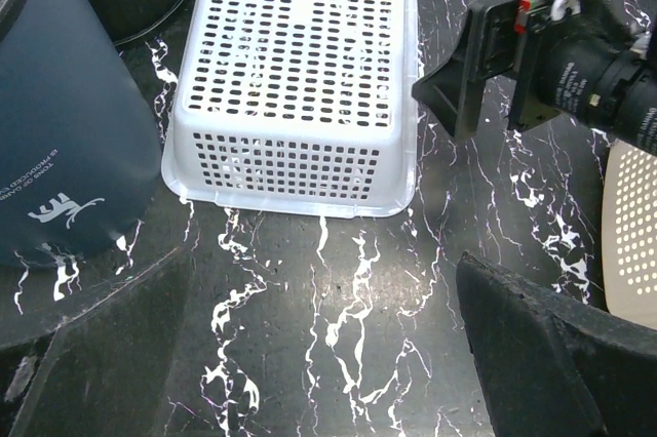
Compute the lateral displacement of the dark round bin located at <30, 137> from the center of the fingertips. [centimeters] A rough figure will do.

left: 18

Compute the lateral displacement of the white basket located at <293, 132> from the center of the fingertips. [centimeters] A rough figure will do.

left: 3

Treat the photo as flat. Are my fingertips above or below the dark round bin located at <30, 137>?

below

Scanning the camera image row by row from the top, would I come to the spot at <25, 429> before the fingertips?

no

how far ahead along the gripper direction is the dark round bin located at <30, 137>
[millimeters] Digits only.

114

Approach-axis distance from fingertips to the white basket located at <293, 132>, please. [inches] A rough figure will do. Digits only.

8

